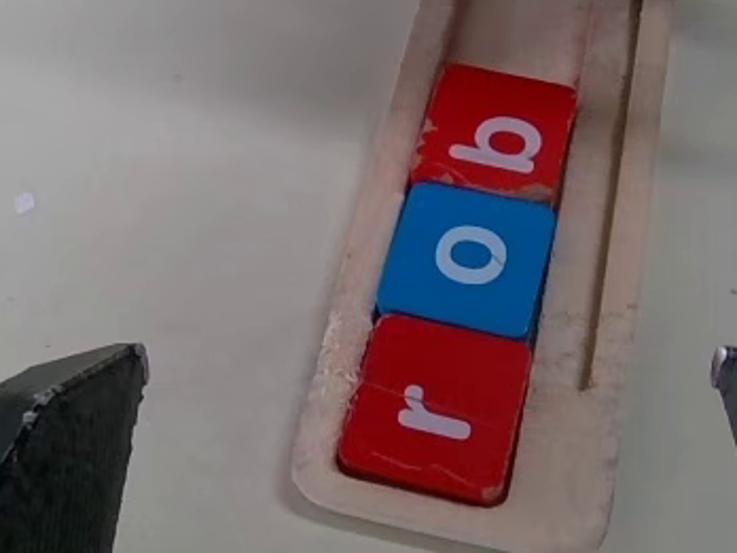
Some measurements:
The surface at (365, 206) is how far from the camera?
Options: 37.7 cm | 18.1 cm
18.1 cm
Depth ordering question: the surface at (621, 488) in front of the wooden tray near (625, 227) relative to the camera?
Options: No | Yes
Yes
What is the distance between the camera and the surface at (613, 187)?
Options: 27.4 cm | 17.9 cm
17.9 cm
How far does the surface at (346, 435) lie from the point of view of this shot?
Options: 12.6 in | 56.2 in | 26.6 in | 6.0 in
6.0 in
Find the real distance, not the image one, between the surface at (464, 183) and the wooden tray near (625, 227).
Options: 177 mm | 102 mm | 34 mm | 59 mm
34 mm
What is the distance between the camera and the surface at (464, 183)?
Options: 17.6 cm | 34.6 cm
17.6 cm
